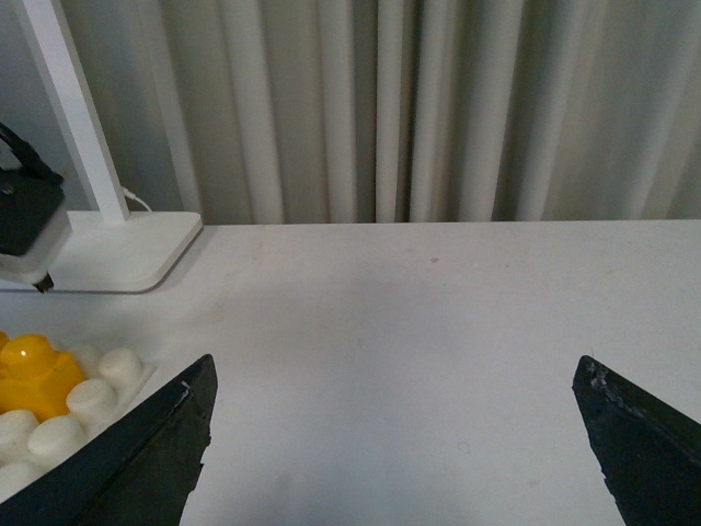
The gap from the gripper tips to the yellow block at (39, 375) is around 10.8 in.
